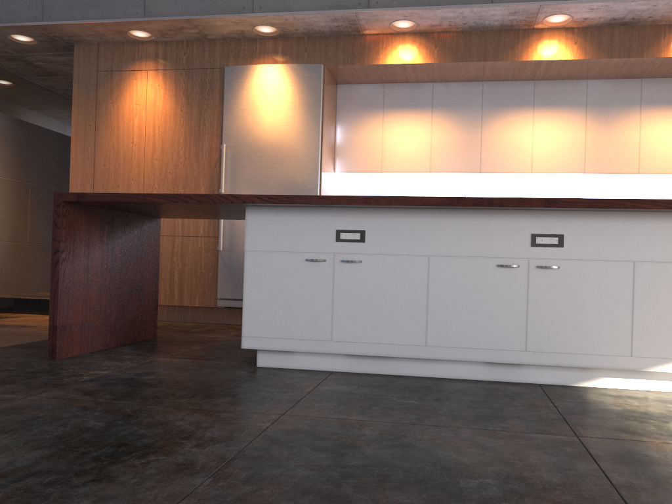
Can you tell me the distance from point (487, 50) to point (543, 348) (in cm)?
316

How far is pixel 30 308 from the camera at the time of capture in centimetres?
590

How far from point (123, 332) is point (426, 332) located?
218 centimetres

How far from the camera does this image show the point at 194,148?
18.3 feet

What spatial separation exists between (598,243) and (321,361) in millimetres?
1599

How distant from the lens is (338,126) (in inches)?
233

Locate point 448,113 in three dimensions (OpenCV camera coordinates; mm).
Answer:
(864, -1494, 5730)

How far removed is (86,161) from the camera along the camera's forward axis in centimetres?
575

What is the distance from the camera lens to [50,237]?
23.4ft

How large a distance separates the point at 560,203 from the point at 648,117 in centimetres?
324

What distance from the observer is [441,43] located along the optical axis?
205 inches

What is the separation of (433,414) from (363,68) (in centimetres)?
393

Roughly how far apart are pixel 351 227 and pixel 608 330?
1433mm

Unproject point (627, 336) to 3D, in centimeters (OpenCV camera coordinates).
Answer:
(135, 36, 294)

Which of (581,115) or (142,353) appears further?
(581,115)

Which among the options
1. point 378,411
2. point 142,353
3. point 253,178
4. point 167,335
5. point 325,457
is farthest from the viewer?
point 253,178

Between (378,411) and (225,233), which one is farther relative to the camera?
(225,233)

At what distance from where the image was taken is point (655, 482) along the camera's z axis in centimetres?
165

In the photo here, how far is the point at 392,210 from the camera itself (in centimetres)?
314

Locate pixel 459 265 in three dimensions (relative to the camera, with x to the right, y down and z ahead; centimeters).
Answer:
(52, 0, 308)

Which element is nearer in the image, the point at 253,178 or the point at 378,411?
the point at 378,411

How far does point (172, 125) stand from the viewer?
5606 mm

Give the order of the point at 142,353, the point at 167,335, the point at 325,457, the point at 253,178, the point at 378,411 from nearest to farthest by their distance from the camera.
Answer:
1. the point at 325,457
2. the point at 378,411
3. the point at 142,353
4. the point at 167,335
5. the point at 253,178
